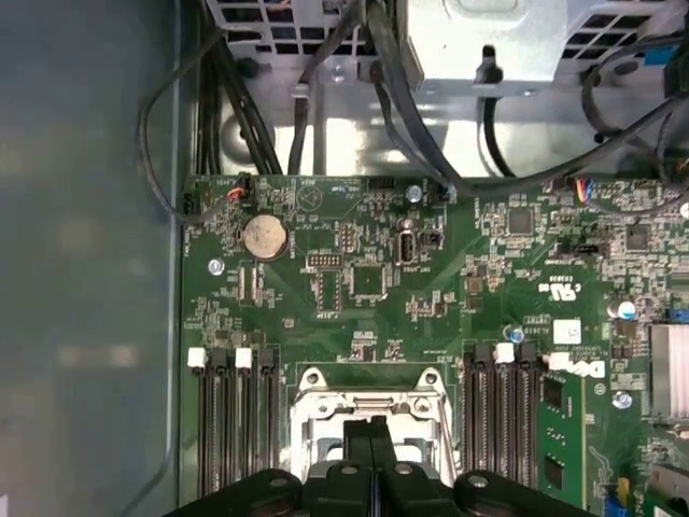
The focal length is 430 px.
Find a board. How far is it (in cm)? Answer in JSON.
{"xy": [371, 285], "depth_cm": 20.4}
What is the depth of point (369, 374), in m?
0.20
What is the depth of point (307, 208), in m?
0.20
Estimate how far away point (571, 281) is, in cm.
20.5
